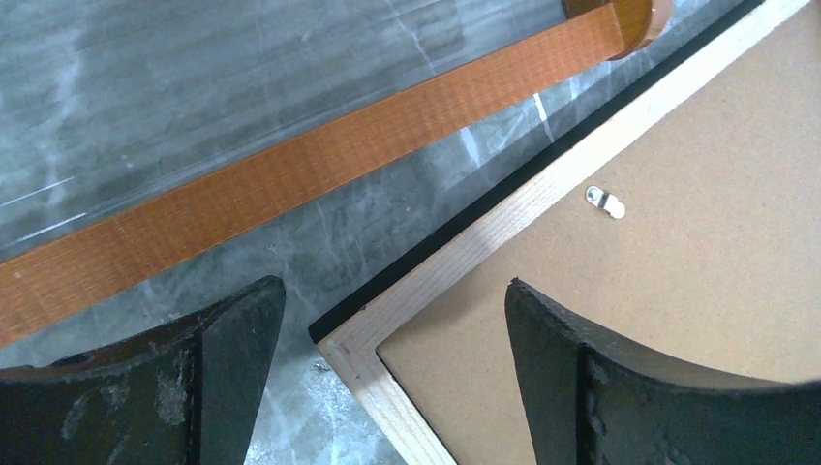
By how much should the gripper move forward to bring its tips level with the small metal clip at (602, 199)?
approximately 0.052 m
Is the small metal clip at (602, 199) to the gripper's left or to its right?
right
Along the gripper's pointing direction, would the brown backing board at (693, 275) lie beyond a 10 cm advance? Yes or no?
no
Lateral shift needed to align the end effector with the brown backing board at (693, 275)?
right by 0.157 m
